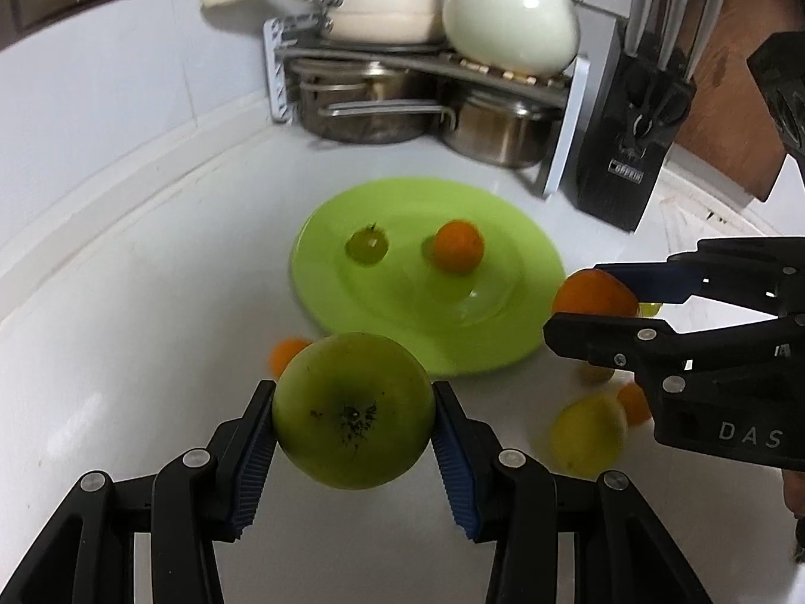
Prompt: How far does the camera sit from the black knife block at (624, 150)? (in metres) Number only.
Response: 0.289

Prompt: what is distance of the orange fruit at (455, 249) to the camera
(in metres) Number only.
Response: 0.264

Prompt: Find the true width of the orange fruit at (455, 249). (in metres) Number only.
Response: 0.041

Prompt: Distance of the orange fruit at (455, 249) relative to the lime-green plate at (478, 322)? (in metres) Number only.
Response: 0.056

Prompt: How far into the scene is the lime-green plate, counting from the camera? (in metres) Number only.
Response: 0.252

